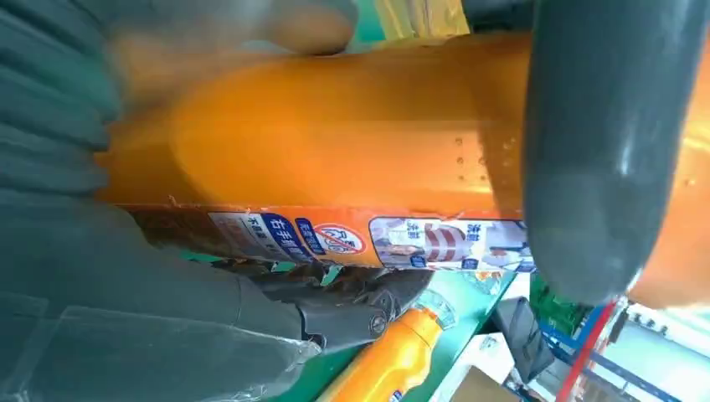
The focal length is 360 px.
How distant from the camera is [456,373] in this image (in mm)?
757

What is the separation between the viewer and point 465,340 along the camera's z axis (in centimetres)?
69.3

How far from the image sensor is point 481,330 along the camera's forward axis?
2.400 feet

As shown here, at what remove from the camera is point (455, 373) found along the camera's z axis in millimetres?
750

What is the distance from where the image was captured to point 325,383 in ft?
1.357

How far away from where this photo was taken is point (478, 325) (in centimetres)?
71.1

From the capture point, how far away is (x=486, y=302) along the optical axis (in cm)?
70.3

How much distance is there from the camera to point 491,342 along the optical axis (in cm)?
77.3
